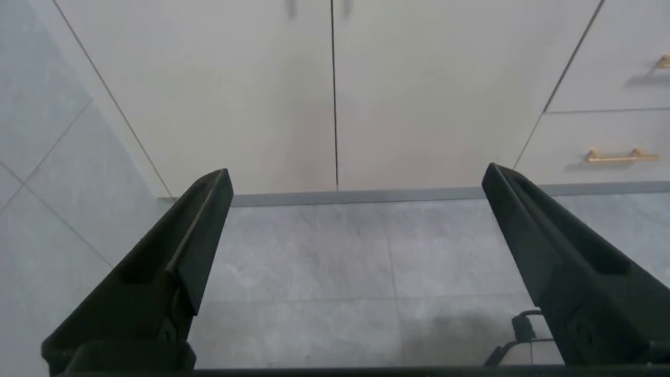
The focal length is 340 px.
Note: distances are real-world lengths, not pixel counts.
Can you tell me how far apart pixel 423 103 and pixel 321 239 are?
439mm

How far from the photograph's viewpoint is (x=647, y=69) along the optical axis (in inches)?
23.99

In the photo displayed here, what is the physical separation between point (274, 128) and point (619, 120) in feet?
2.361

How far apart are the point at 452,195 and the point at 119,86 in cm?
82.7

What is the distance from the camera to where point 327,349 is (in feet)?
2.364

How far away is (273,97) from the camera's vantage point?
61.6cm

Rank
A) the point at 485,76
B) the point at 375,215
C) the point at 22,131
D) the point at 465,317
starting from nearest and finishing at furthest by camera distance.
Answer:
the point at 22,131 → the point at 485,76 → the point at 465,317 → the point at 375,215

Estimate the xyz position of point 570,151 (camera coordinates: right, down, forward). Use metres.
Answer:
(0.539, -0.093, 0.764)

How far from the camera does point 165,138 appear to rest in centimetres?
67.6

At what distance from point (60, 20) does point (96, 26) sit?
0.050 meters

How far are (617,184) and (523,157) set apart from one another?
405 mm

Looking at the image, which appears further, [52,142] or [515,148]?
[515,148]

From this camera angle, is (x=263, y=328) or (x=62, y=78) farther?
(x=263, y=328)

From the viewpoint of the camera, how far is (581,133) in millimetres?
724

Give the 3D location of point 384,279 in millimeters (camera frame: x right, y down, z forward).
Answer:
(123, 210, 822)

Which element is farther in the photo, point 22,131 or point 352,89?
point 352,89

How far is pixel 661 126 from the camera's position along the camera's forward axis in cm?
72.3

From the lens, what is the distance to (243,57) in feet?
1.813

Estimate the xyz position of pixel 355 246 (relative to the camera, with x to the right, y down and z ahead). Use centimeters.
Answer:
(5.6, 14.1, 88.3)

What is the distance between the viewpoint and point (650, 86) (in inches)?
25.20

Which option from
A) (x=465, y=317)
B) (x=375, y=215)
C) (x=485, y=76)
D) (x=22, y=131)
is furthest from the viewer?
(x=375, y=215)

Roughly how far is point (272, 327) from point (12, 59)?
636mm

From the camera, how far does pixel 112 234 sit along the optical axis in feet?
2.081
